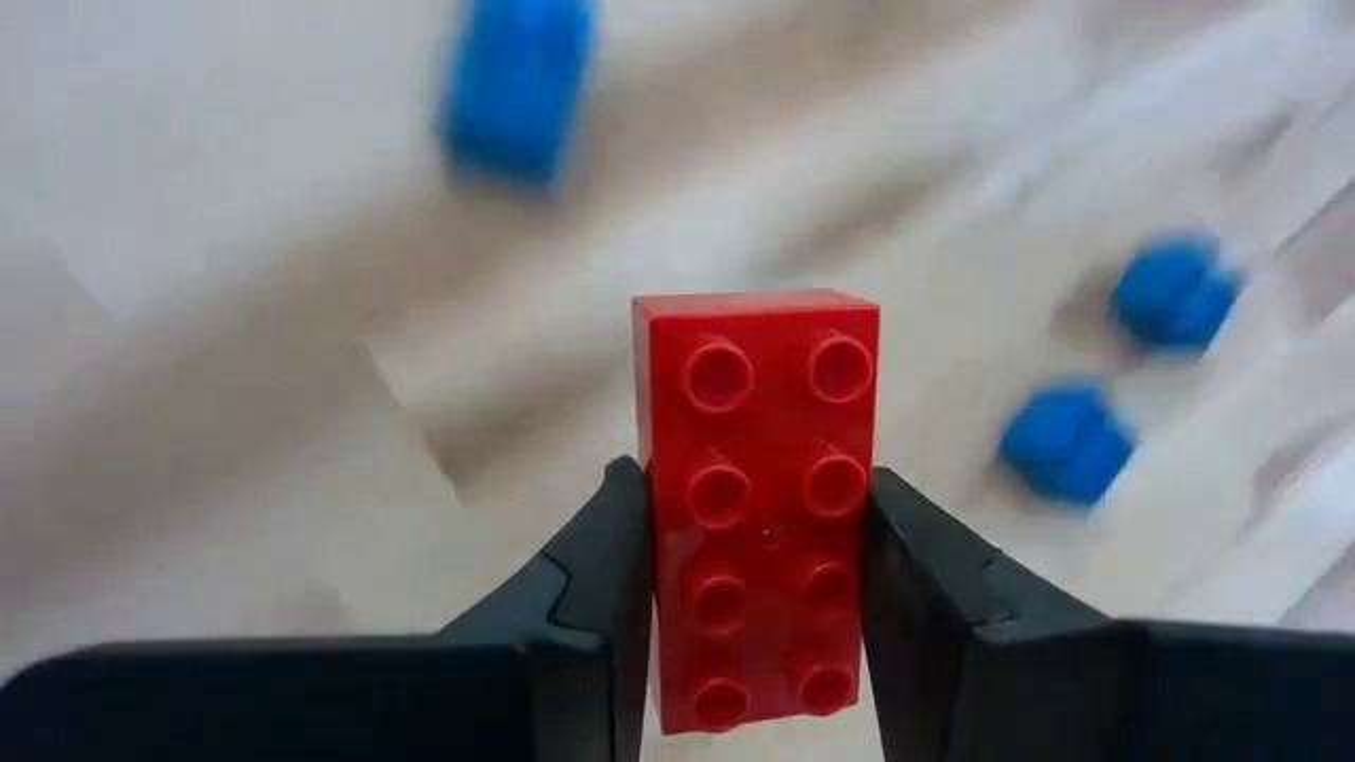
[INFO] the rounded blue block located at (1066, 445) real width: 4.0cm.
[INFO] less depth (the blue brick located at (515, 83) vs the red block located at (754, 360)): The red block.
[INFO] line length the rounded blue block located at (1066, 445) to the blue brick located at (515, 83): 21.0cm.
